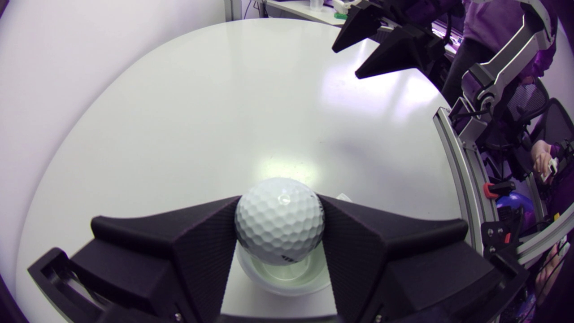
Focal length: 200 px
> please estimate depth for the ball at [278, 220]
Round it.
About 11 centimeters.
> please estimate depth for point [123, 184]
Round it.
About 25 centimeters.
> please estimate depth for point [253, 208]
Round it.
About 11 centimeters.
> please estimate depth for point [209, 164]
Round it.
About 28 centimeters.
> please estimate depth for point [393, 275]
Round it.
About 5 centimeters.
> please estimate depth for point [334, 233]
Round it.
About 10 centimeters.
